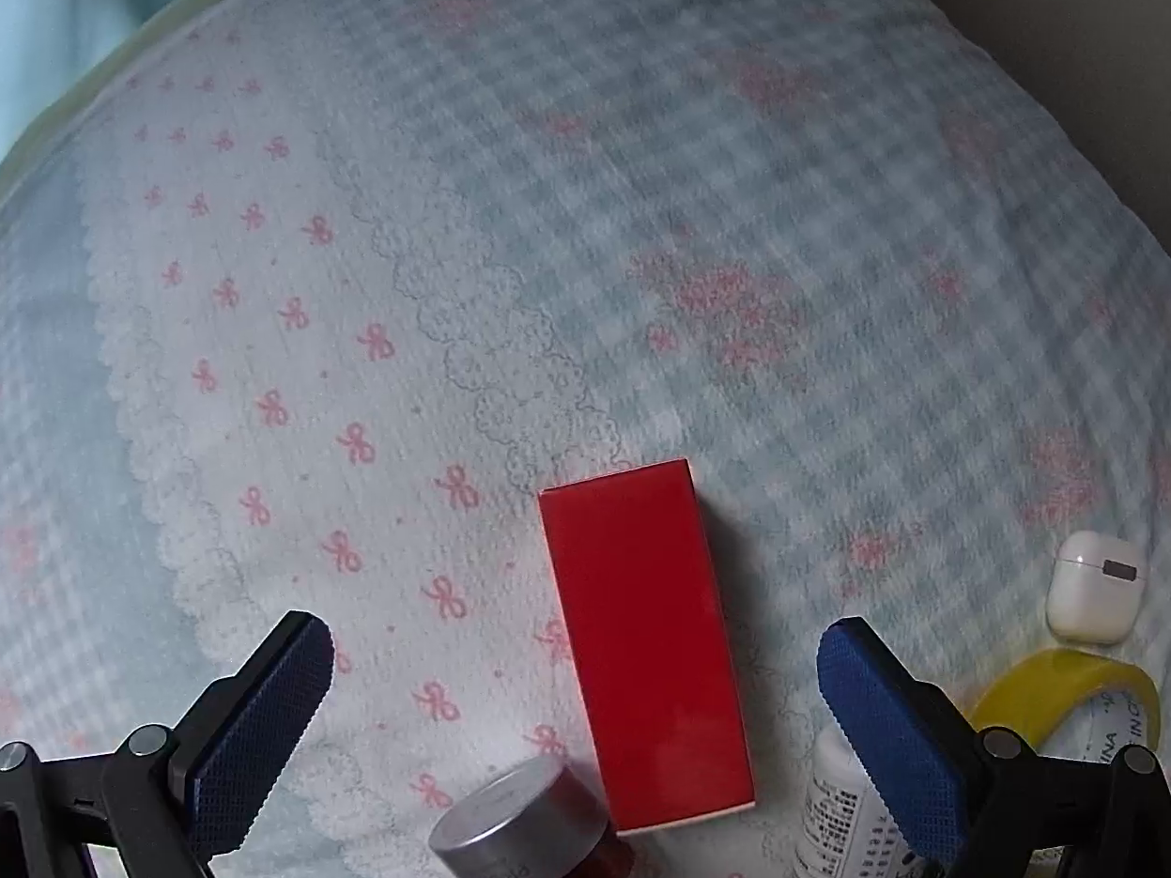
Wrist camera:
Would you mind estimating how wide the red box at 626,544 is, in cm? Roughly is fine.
About 4cm
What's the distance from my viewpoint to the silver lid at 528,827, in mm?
About 140mm
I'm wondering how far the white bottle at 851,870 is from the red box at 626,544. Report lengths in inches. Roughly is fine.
About 5in
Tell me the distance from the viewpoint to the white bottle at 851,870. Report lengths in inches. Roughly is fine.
About 5in
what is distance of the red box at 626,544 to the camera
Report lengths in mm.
About 160mm
